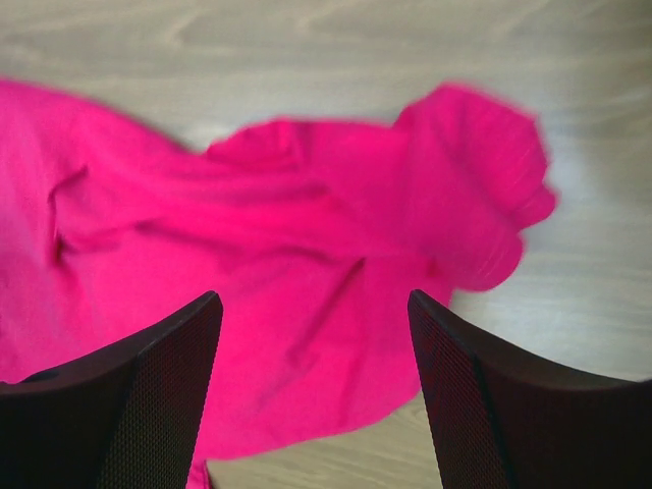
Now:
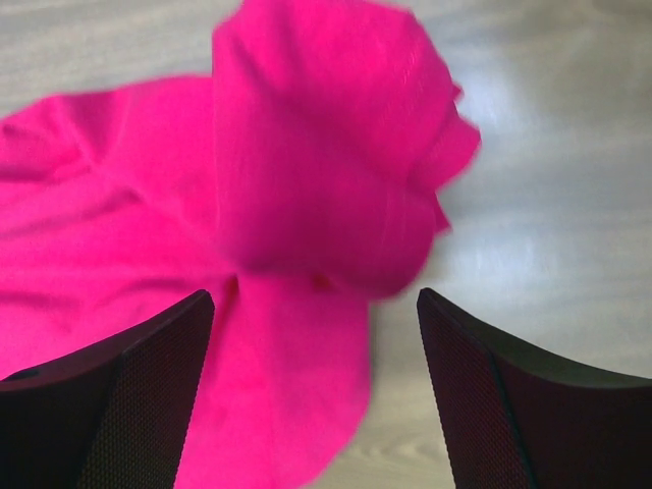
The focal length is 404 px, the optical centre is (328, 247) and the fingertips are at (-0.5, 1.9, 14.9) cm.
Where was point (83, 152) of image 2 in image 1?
[295, 157]
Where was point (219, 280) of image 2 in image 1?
[350, 259]
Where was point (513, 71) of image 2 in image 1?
[587, 158]
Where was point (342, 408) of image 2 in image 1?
[413, 371]
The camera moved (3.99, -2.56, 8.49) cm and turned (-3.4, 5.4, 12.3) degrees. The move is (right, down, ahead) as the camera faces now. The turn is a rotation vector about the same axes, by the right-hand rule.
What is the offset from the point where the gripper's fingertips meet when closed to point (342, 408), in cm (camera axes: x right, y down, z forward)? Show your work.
Same point in image 1: (413, 371)
Lens distortion: small
Corrected for the turn = (413, 371) rotated by (3.4, -5.4, -12.3) degrees = (394, 327)
Parallax in y = 327 − 408 = -81 px
Pixels from centre = 327 − 247 = 80 px
Depth = (focal length × move down − pixels from centre × move ahead) / parallax = (404 × (-2.56) − 80 × 8.49) / (-81) = (-1034.24 − 679.2) / (-81) = -1713.44 / (-81) = 21.2 cm
Right of the camera = (x − centre x) × depth / focal length = (342 − 328) × 21.2 / 404 = 0.7 cm
Down from the camera = (y − centre y) × depth / focal length = (408 − 247) × 21.2 / 404 = 8.4 cm
From the fingertips = (right, down, depth) − fingertips = (0.7, 8.4, 21.2) − (-0.5, 1.9, 14.9) = (1.2, 6.5, 6.3) cm
If I closed now, would that point be between the fingertips? no
